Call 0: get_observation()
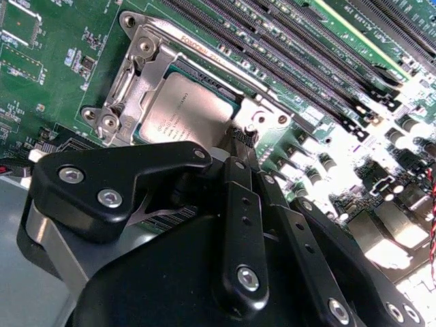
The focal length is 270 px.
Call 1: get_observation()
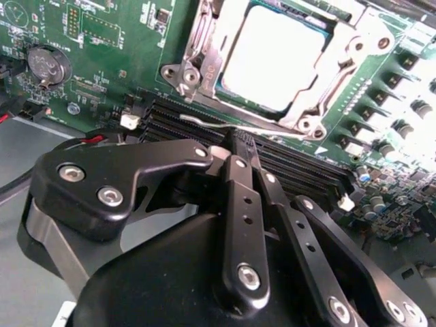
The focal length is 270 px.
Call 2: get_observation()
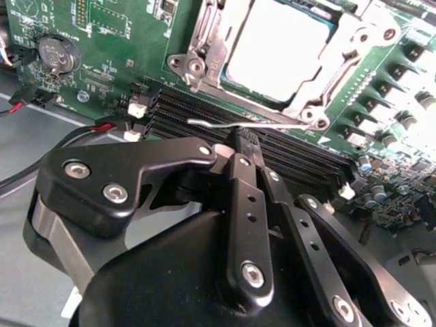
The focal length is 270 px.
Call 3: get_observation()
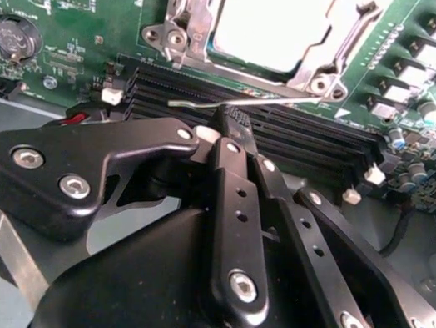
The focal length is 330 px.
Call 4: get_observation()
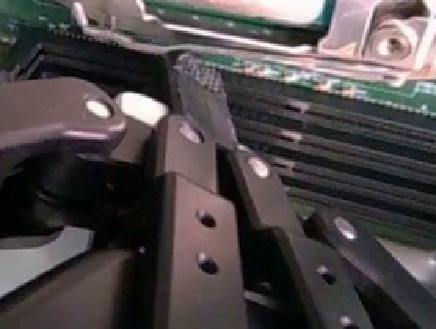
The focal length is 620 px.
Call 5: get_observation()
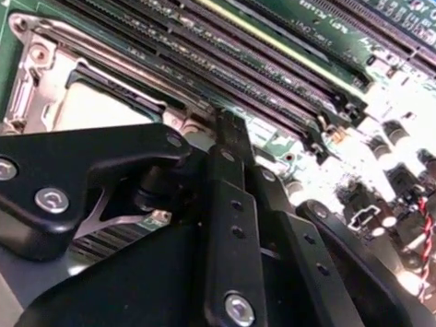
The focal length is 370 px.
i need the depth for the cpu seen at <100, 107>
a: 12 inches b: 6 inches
b

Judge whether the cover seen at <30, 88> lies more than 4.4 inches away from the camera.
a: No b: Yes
b

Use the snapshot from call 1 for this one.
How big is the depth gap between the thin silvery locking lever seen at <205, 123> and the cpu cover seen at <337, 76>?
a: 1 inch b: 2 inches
a

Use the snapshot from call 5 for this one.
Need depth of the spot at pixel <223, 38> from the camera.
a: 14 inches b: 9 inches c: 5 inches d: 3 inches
c

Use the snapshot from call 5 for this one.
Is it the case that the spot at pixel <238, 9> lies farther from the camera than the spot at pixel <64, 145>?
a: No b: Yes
b

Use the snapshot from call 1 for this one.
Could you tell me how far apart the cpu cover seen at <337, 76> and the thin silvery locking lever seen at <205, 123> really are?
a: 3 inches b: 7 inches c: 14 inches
a

